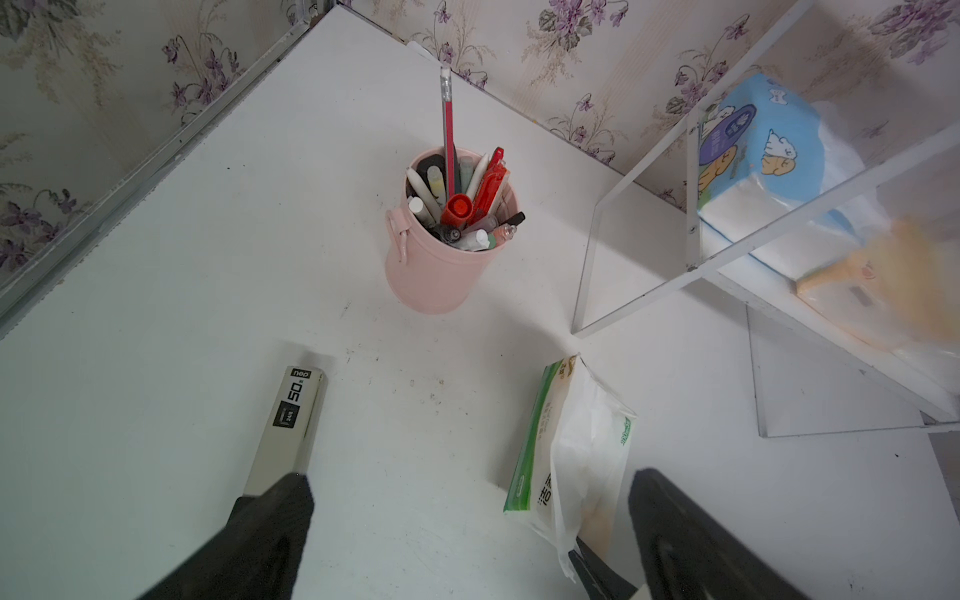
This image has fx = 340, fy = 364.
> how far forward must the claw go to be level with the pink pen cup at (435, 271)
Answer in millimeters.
I'd say 181 millimeters.
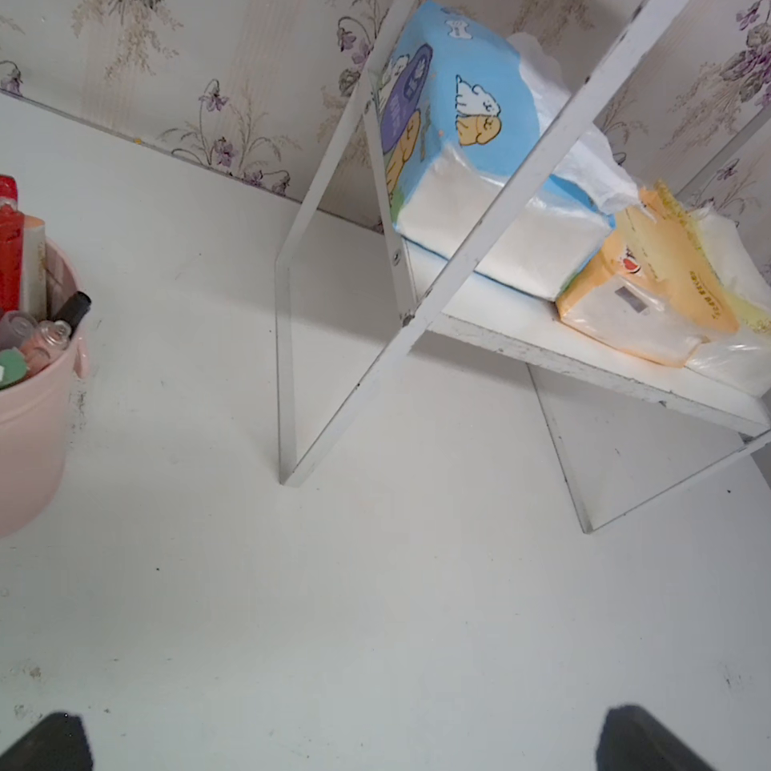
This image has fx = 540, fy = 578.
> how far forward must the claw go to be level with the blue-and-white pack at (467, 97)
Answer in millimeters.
I'd say 214 millimeters.
